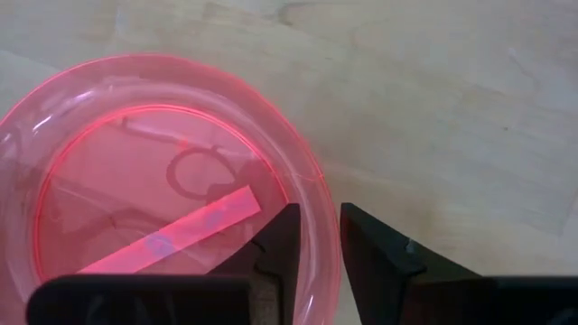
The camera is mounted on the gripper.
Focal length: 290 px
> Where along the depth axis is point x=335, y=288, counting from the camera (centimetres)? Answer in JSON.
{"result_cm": 12.1}
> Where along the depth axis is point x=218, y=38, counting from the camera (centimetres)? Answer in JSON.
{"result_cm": 12.2}
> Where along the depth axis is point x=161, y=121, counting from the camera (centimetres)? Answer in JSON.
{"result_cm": 12.3}
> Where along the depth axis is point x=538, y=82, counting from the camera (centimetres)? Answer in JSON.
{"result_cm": 11.2}
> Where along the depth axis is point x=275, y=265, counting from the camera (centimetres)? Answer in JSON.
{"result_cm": 6.1}
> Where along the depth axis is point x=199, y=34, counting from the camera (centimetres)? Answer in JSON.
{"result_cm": 12.2}
